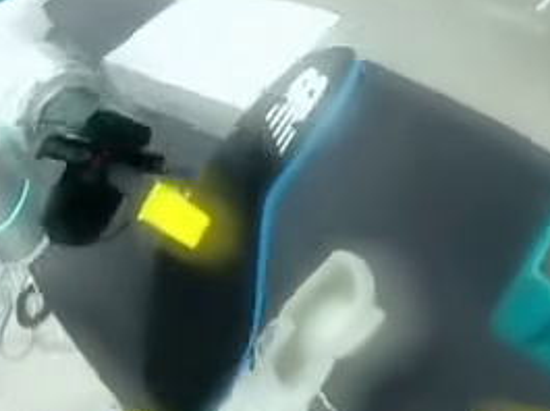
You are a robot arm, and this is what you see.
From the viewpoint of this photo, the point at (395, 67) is 193 cm away.
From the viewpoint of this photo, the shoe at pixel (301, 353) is 45 cm away.
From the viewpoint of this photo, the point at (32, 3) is 108 cm away.
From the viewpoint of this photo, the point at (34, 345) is 145 cm away.
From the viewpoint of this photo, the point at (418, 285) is 54 cm away.
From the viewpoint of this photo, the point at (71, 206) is 30 cm away.
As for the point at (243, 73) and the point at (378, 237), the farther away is the point at (243, 73).
